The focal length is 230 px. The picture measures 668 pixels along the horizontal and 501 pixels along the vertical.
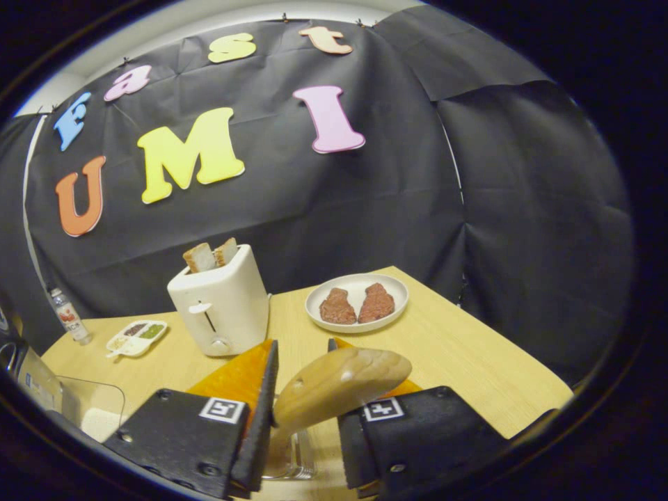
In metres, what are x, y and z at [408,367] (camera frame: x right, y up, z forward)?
(0.030, -0.048, 0.070)

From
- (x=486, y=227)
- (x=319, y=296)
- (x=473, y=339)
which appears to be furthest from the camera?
(x=486, y=227)

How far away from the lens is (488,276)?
0.69 metres

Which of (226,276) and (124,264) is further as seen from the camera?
(124,264)

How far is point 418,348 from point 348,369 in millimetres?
276

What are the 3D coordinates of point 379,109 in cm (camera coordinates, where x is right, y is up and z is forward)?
(17.9, 54.6, 62.2)

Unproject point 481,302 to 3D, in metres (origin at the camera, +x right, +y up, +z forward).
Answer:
(0.592, -0.220, 0.725)

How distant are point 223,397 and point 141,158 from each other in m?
0.83

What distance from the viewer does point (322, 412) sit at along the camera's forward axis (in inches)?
2.42

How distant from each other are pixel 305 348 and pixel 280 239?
0.39 m

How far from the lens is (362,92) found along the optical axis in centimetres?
59.9

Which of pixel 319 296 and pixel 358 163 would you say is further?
pixel 358 163

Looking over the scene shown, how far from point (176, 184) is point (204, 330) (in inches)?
21.14

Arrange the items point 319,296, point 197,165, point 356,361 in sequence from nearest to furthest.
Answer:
point 356,361 → point 319,296 → point 197,165

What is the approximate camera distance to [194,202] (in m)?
0.56

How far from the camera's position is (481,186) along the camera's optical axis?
63.3cm

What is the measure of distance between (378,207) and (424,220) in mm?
175

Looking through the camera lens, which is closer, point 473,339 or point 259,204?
point 473,339

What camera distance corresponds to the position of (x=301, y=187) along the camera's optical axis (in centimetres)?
61.9

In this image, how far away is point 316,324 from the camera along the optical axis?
15.41 inches

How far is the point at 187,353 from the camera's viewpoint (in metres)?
0.31

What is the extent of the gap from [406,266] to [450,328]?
1.413ft

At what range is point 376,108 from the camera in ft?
2.03
